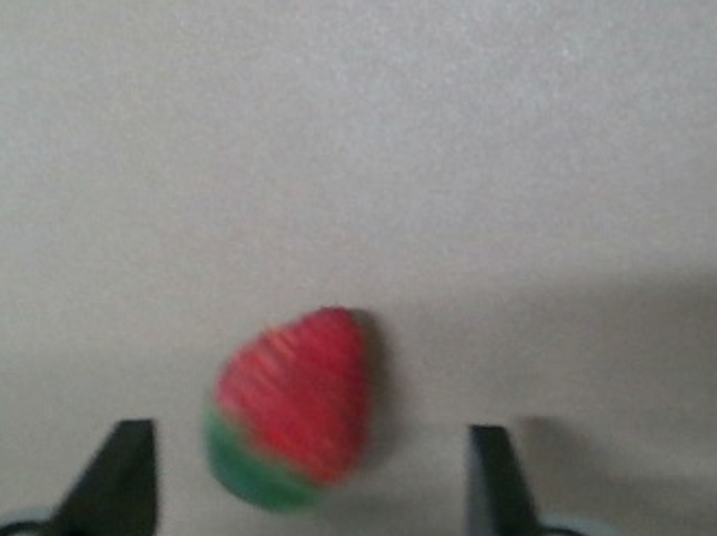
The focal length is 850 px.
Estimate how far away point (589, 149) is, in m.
0.169
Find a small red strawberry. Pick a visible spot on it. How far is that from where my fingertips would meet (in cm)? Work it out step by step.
Where the fingertips would meet: at (316, 465), depth ≈ 16.4 cm
Small red strawberry: at (290, 399), depth ≈ 17.3 cm
Forward = object depth - fingertip depth = 17.3 - 16.4 = 0.9 cm
Right of the fingertips ≈ -0.6 cm
Down from the fingertips ≈ -1.0 cm
Distance = √(forward² + right² + down²) = √(0.9² + (-0.6)² + (-1.0)²) = 1.5 cm
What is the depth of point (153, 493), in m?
0.158
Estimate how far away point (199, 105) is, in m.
0.201
